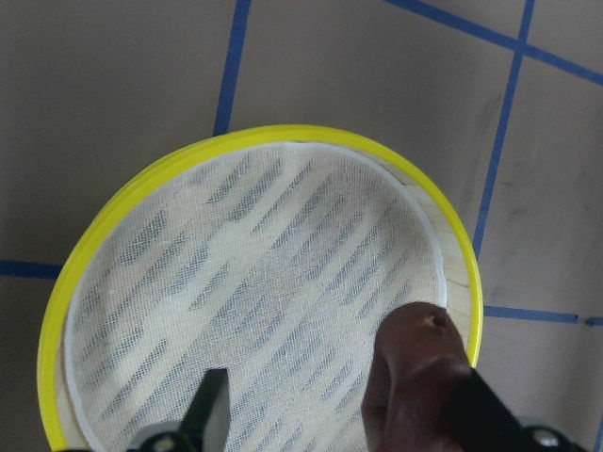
Depth to the spot at pixel column 480, row 88, please. A rough figure will do. Reply in plain English.
The spot at pixel column 480, row 88 sits about 373 mm away.
Which one is closer to the lens, the spot at pixel column 573, row 298 or the spot at pixel column 218, row 309, in this image? Reply in plain English.
It's the spot at pixel column 218, row 309.
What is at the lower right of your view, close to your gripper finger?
It is a smooth, rounded reddish-brown object that I can't name for certain.
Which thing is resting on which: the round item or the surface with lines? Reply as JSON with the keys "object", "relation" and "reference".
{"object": "round item", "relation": "on", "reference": "surface with lines"}
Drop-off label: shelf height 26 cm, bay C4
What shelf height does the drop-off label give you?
The label gives a shelf height of 26 cm.
Range to the point @ column 415, row 372? A rough figure will do. Reply in plain English.
About 131 mm from the camera.
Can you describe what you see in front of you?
I see a round, yellow-rimmed item with pale cloth inside on a grey surface marked with blue lines, plus a reddish-brown object near my gripper.
Roughly how far is the spot at pixel column 480, row 88 from the point @ column 415, row 372 in the actual scene? A rough figure will do. Reply in plain English.
Straight line: 313 mm.
